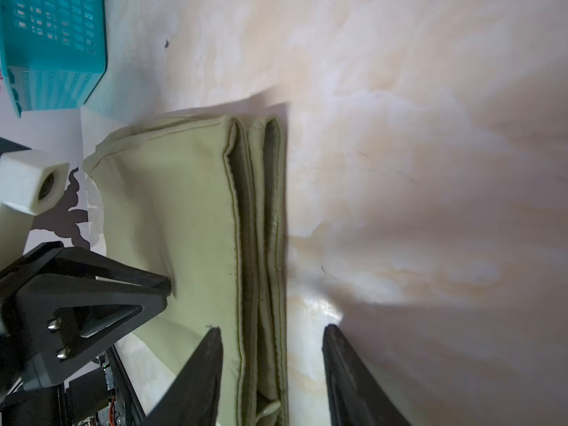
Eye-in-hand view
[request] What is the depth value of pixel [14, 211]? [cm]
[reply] 13.8 centimetres from the camera.
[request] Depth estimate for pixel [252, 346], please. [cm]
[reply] Approximately 11.9 centimetres.
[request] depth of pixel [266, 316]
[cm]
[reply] Somewhere near 11.8 centimetres.
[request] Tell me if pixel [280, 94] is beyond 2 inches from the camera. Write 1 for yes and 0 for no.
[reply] 1
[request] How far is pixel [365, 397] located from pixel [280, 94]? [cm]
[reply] Straight line: 10.8 centimetres.
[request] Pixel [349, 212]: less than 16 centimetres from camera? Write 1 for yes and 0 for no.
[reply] 1
